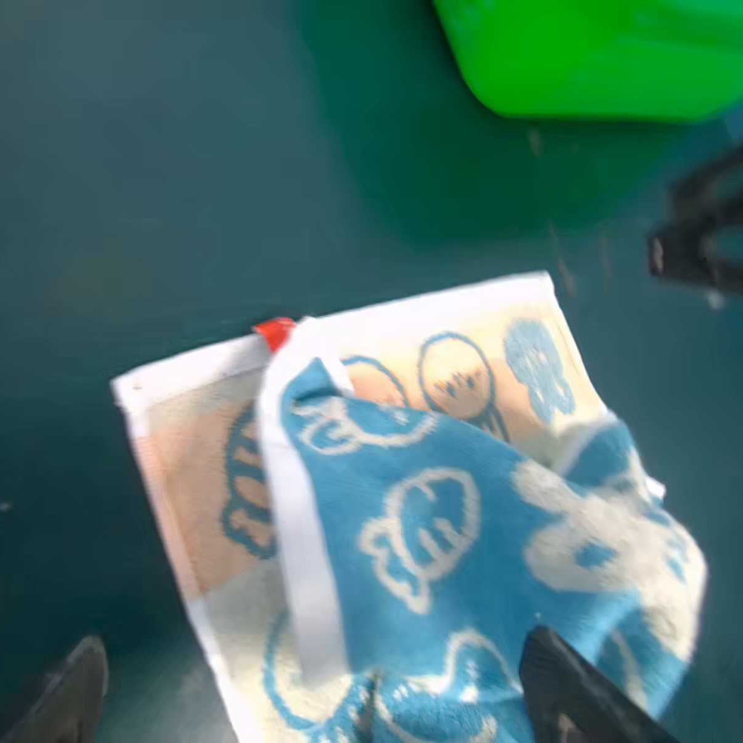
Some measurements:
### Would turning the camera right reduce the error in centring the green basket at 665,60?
yes

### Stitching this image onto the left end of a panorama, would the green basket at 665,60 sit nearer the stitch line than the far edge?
yes

